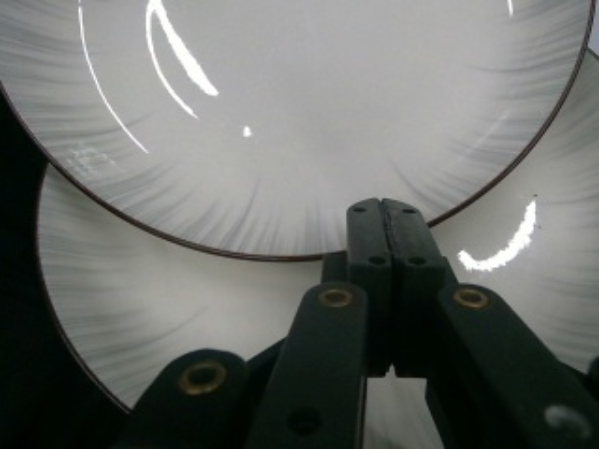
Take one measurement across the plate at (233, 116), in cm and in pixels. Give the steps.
Actual size ≈ 16.1 cm
Edges: (30, 130), (541, 130)
Size in the image = 541 - 30 = 511 px
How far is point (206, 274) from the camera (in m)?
0.145
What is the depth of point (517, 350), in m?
0.058
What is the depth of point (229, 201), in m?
0.152
